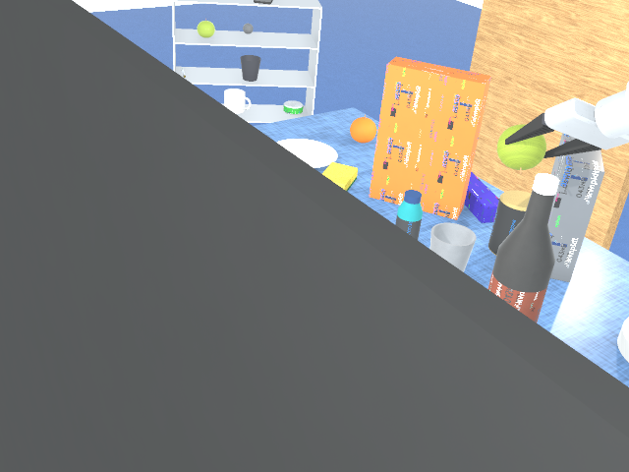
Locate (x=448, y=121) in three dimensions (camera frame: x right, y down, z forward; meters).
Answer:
(0.249, -0.213, 1.354)

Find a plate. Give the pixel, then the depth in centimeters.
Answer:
(311, 151), 165.2 centimeters

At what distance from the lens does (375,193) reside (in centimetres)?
148.4

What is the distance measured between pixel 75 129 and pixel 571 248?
91.4cm

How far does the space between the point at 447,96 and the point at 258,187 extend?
1030mm

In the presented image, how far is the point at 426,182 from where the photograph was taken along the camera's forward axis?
142.9 centimetres

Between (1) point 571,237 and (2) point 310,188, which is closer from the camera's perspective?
(2) point 310,188

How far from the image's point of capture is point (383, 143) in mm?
1426

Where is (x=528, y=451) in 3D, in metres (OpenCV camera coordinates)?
(0.075, 0.075, 0.254)

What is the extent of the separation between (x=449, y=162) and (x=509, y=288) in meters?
0.464

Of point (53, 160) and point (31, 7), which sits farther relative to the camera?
point (53, 160)

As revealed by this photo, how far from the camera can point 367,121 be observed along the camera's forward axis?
169.8 cm

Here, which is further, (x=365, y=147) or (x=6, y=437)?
(x=365, y=147)

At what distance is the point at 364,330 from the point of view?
321mm

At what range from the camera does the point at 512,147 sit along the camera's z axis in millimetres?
1110

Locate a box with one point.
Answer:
[428,134]

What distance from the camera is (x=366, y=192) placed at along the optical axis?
151.2cm

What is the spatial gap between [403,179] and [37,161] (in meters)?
0.849

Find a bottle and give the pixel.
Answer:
[410, 213]

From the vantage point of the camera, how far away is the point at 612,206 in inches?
107.89
